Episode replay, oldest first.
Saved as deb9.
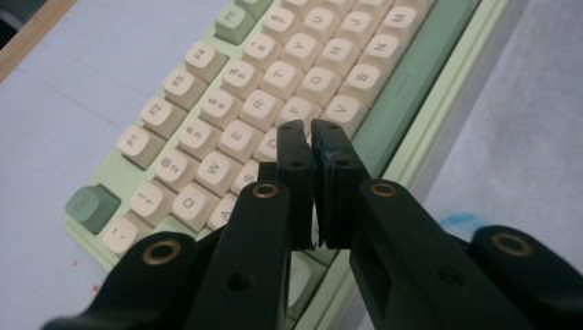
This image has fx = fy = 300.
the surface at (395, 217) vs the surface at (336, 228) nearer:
surface at (395, 217)
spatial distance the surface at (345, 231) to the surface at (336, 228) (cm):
0.3
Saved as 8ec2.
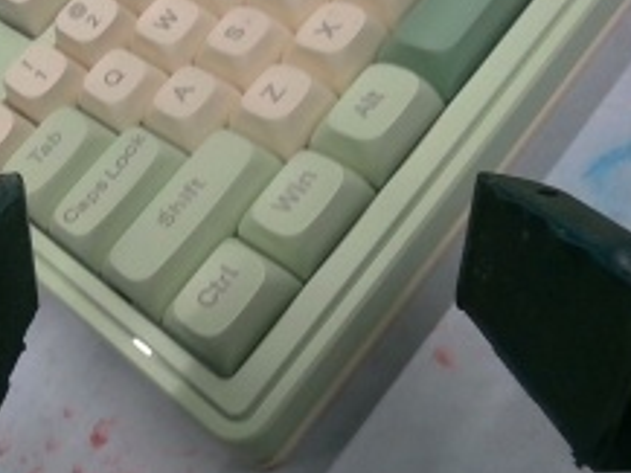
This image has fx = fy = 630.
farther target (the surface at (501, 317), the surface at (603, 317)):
surface at (501, 317)
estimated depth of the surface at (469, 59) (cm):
18.0
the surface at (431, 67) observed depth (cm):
17.8
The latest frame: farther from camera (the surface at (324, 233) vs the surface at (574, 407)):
surface at (324, 233)
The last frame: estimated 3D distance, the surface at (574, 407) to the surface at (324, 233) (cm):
8.1
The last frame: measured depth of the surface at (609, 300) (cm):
8.6
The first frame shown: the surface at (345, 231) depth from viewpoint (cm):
8.9
